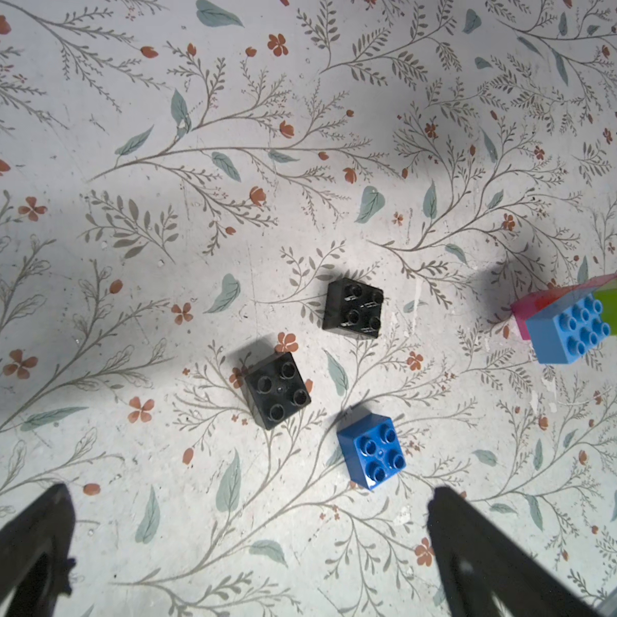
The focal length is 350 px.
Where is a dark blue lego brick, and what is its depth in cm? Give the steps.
Location: (368, 440)
Edges: (345, 461), (398, 442)
Apparent size = sqrt((398 - 345)**2 + (461 - 442)**2) = 56 px
True size ~ 3.6 cm
Depth = focal length * true size / apparent size = 350 * 3.6 / 56 = 22.5 cm
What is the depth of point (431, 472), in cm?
24.9
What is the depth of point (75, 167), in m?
0.19
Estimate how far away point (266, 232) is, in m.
0.23
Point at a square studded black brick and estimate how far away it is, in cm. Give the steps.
Location: (272, 380)
Edges: (263, 361), (290, 416)
Apparent size = sqrt((290 - 263)**2 + (416 - 361)**2) = 61 px
True size ~ 3.3 cm
Depth = focal length * true size / apparent size = 350 * 3.3 / 61 = 18.9 cm
